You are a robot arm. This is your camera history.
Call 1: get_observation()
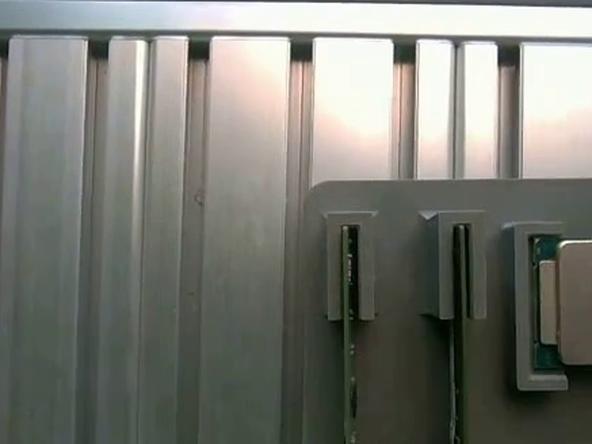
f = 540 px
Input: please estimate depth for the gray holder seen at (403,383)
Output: 187 mm
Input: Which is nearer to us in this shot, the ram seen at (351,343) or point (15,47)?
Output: the ram seen at (351,343)
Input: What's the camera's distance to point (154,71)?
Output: 216 mm
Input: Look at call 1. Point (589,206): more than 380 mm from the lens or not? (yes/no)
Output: no
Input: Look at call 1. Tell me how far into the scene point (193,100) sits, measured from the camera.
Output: 217 mm
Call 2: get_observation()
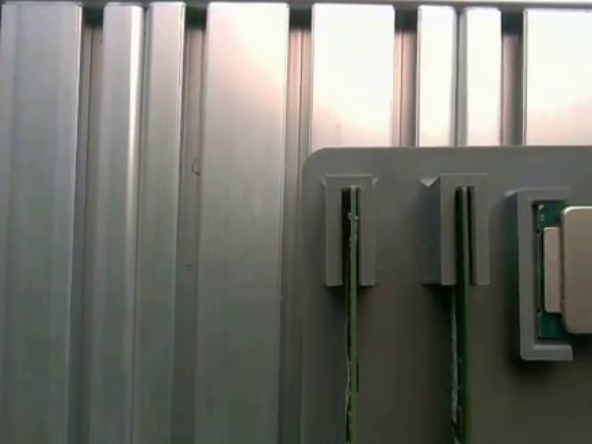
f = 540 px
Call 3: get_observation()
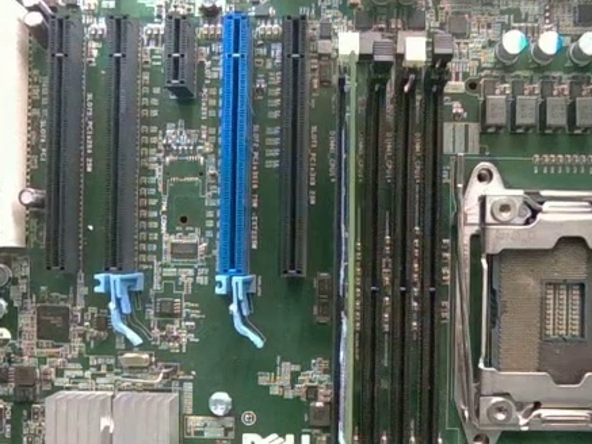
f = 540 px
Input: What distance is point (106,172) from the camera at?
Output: 198 mm
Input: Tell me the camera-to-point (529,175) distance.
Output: 188 mm
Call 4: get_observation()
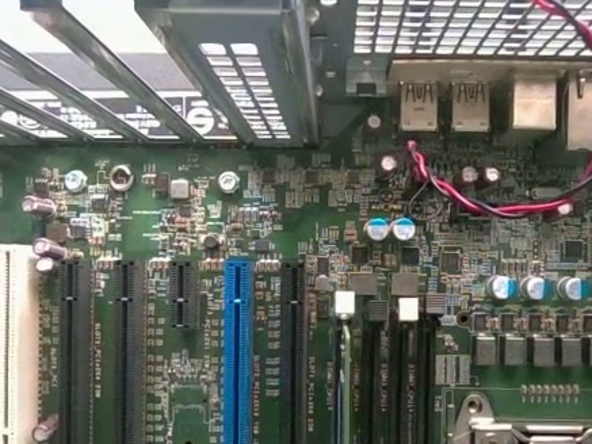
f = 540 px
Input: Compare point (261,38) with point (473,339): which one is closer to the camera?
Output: point (261,38)
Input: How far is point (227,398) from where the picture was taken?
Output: 192 mm
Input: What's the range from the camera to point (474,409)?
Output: 192 mm
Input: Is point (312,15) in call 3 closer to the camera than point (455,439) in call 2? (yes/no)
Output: no
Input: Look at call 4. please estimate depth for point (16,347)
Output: 195 mm
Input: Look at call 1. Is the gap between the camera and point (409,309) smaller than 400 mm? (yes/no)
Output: yes
